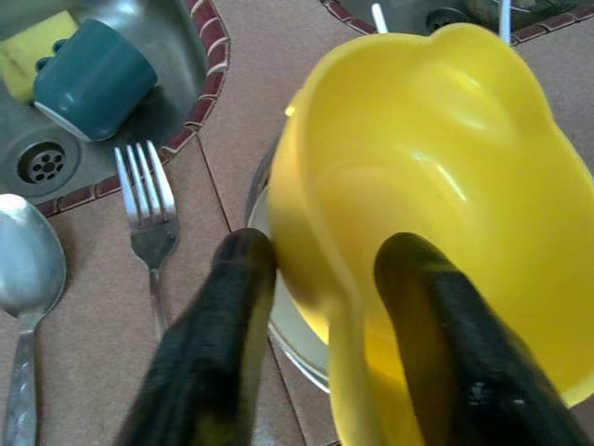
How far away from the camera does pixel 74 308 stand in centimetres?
17.3

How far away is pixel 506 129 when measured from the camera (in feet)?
0.484

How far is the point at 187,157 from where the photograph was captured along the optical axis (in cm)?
19.7

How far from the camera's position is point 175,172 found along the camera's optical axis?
0.637ft

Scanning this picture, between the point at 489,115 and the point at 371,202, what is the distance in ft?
0.195

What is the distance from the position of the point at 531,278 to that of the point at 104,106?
371 mm

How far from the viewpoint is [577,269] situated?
13.1 cm

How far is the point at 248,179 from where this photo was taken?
189mm

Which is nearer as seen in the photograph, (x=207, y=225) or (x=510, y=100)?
(x=510, y=100)

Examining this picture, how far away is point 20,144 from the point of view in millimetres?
408

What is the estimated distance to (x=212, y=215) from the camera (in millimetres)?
185

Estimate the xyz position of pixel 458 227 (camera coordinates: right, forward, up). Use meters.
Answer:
(0.069, 0.159, -0.002)

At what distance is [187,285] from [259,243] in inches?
3.61

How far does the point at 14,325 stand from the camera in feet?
0.564

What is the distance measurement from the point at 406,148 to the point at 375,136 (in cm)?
1.7

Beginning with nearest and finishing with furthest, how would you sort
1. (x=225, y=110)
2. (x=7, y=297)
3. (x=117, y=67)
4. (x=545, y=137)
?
(x=545, y=137) < (x=7, y=297) < (x=225, y=110) < (x=117, y=67)

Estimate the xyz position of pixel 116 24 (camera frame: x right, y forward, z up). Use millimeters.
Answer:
(-210, 430, 228)

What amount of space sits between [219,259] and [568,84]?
21.5 centimetres

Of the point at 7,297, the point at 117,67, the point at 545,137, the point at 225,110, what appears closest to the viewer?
the point at 545,137

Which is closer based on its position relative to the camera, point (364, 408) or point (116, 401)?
point (364, 408)

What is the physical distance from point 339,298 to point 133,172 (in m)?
0.144

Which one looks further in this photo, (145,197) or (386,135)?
(145,197)

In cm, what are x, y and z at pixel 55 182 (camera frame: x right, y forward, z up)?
(-25.4, 38.9, 4.1)
